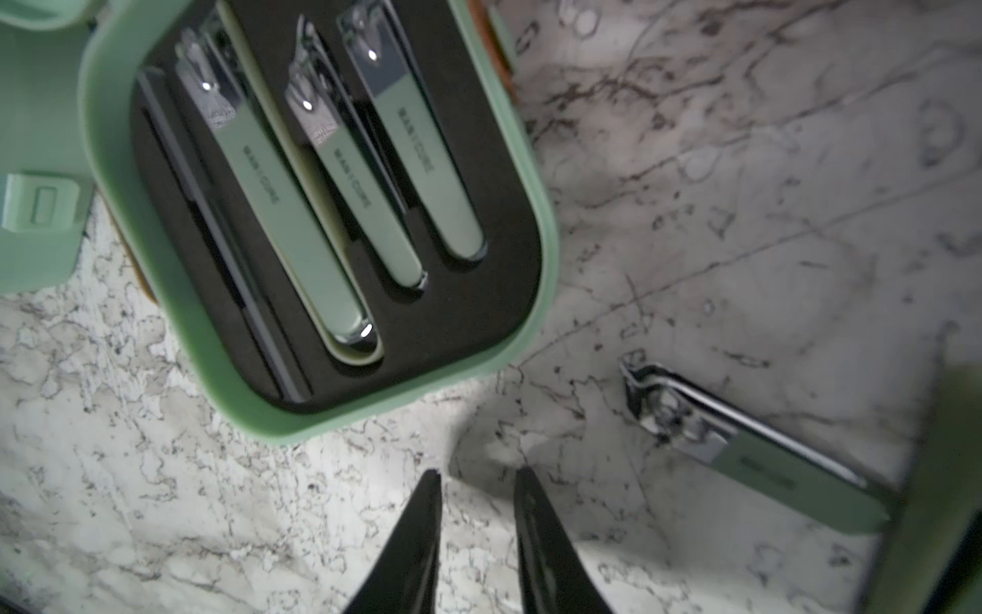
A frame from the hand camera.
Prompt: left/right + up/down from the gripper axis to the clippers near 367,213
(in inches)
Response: 1.1 in left, 2.7 in up

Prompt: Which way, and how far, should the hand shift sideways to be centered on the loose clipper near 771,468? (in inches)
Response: 2.4 in right

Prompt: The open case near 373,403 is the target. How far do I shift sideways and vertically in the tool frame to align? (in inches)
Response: 1.1 in left, 1.0 in up

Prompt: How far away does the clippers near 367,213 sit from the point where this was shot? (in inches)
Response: 3.2 in

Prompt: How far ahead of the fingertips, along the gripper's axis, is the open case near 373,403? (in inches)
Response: 0.3 in

